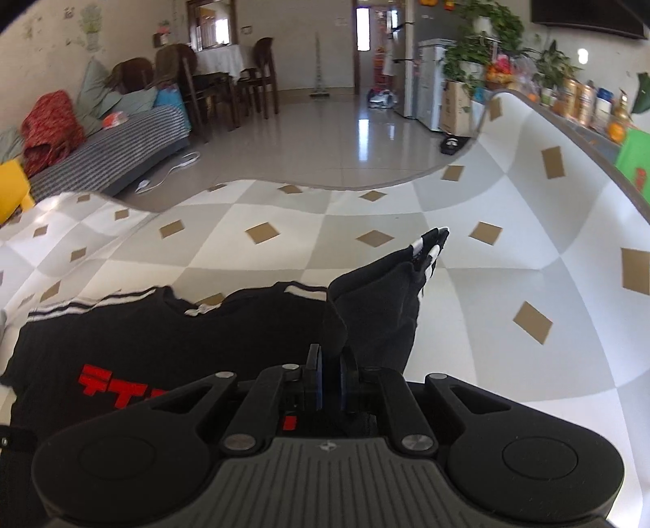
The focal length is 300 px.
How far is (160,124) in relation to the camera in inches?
58.40

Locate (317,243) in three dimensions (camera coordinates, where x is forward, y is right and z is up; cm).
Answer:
(45.4, -1.4, 5.9)

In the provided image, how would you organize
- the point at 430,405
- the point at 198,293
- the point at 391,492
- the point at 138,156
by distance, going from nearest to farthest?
the point at 391,492 < the point at 430,405 < the point at 198,293 < the point at 138,156

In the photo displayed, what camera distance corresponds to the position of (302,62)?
142.26 inches

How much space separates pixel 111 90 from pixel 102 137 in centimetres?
91.1

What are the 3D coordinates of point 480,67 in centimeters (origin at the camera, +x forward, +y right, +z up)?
(134.3, 95.0, 133.3)

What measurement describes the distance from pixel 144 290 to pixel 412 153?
1721mm

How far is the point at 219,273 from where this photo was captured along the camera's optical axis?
391 mm

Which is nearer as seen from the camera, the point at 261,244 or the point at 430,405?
the point at 430,405

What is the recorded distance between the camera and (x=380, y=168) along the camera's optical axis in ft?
4.746

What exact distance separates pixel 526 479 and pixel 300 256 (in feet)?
1.296

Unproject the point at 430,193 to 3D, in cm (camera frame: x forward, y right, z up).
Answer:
(55.0, 20.0, 17.3)

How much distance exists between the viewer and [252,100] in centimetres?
277.7

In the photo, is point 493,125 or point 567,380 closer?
point 567,380

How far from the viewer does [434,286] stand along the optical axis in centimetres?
31.8

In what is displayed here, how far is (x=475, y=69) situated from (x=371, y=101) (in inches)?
70.17

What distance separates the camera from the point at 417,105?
2231 mm

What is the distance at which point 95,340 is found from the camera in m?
0.256

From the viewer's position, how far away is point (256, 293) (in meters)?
0.298

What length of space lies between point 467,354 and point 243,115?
300.5 centimetres

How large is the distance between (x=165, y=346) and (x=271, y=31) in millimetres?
4792

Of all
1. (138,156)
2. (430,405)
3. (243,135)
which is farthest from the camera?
(243,135)

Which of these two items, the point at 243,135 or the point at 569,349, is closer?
the point at 569,349
